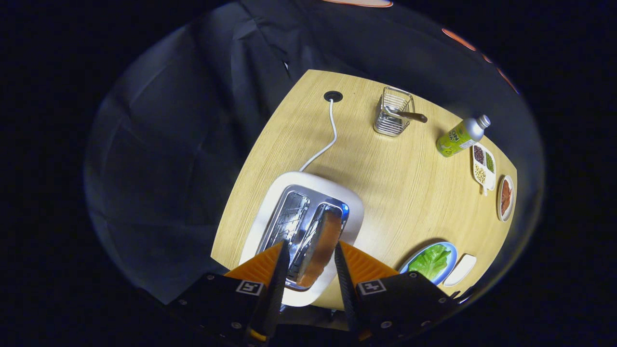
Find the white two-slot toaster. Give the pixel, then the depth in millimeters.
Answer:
(270, 211), 195 millimeters

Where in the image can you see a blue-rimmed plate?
[409,261]

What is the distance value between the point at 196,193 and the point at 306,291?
2.024ft

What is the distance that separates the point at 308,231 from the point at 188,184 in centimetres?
58.4

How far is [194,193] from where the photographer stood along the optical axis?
52.3cm

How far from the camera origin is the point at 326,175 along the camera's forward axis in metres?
0.376

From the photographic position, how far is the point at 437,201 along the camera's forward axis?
1.025 feet

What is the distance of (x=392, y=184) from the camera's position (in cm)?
34.6

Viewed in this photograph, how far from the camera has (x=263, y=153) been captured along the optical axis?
41.6cm

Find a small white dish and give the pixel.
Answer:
(460, 270)

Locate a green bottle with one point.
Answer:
(460, 137)

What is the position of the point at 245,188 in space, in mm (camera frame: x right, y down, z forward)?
(-179, 25, 396)

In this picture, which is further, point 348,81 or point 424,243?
point 348,81

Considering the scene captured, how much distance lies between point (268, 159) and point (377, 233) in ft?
1.139

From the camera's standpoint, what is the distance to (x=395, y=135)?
1.183ft

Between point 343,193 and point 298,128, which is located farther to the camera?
point 298,128

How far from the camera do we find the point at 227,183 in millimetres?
716

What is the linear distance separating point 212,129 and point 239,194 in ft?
1.422

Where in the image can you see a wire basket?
(393,115)

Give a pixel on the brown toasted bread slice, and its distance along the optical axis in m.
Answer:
(322, 246), 0.126 m

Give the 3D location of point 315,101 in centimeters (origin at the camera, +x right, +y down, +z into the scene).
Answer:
(0.9, -28.0, 44.0)

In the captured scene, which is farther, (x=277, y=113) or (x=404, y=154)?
(x=277, y=113)

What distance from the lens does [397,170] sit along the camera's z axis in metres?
0.351
